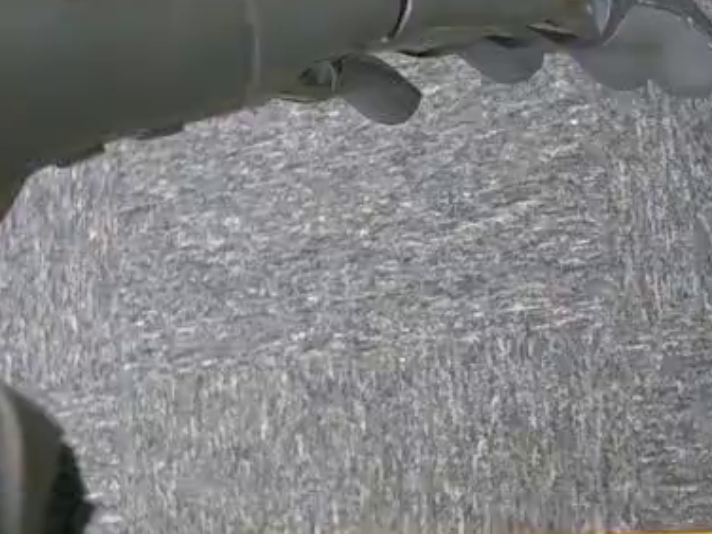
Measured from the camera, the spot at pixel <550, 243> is 0.612 m away.
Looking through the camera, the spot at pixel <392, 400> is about 0.655 m away.
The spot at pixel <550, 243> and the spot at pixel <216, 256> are 0.300 m apart.
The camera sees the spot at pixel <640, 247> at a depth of 0.578 m.
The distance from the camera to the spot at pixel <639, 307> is 0.573 m.
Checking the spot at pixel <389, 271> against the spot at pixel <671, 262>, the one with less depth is the spot at pixel <671, 262>.
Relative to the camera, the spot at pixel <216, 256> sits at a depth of 0.753 m.
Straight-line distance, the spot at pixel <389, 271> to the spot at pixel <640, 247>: 0.206 m.
